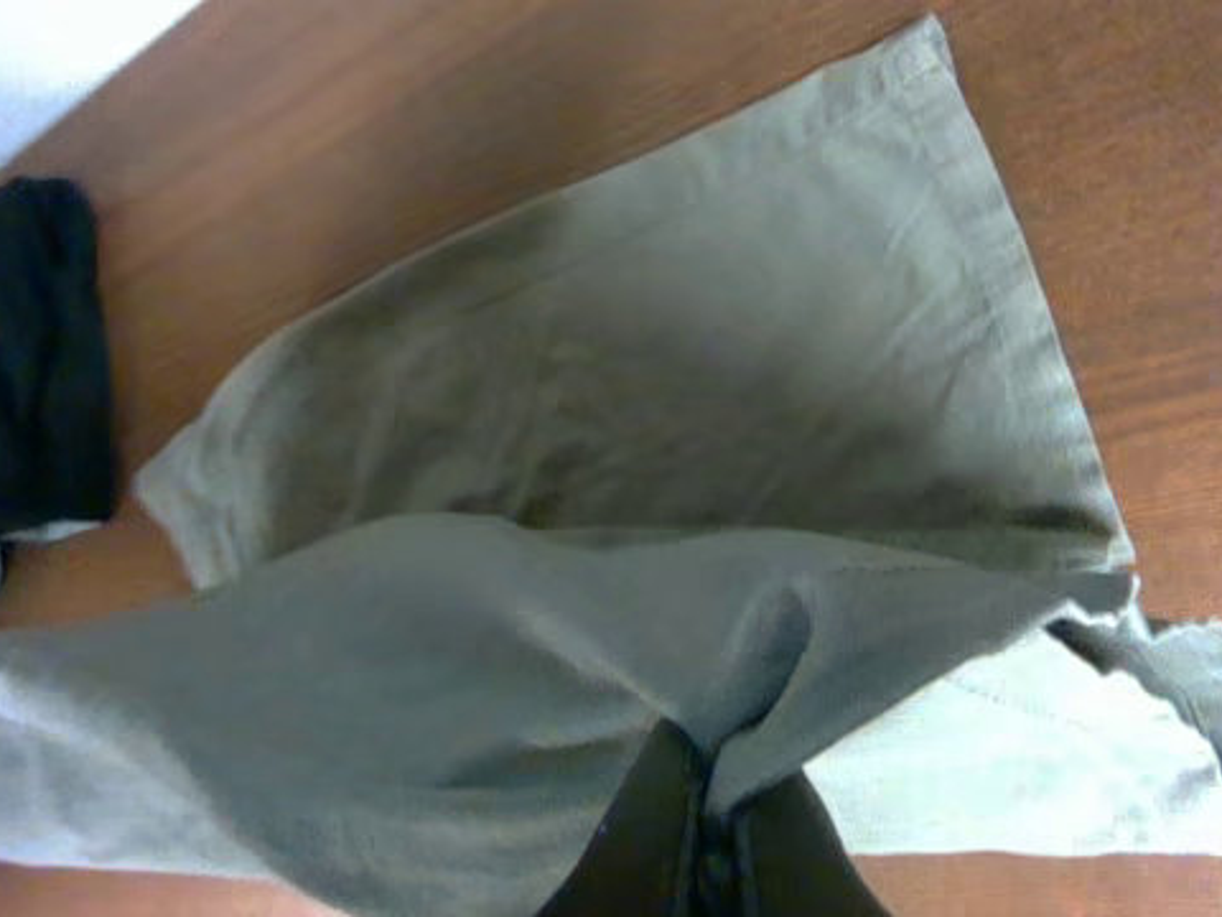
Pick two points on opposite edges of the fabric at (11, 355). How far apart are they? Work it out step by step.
True span ≈ 25.2 cm
Opposite edges: (11, 182), (11, 538)
Span in pixels = 538 - 182 = 356 px
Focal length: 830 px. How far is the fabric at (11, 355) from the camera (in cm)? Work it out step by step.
Depth = focal length * true span / span in pixels = 830 * 25.2 / 356 = 58.8 cm
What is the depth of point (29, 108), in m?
0.623
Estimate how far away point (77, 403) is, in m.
0.579
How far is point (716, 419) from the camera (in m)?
0.361
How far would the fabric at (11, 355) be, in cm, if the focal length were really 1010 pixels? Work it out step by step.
Depth = focal length * true span / span in pixels = 1010 * 25.2 / 356 = 71.5 cm
